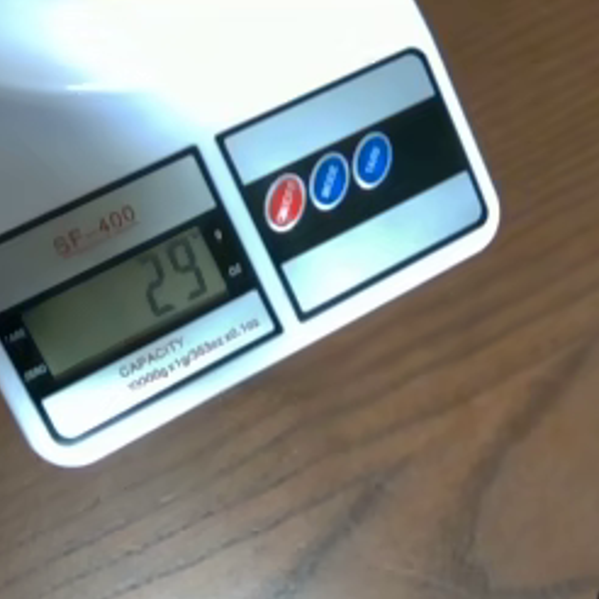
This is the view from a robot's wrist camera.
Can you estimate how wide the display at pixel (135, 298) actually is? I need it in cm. 1.9
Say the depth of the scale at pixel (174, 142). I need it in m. 0.207
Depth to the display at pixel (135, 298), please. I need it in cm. 20.6
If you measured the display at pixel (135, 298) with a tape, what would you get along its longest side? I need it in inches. 2.0
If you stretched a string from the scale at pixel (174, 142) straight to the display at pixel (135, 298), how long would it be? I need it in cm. 4.2
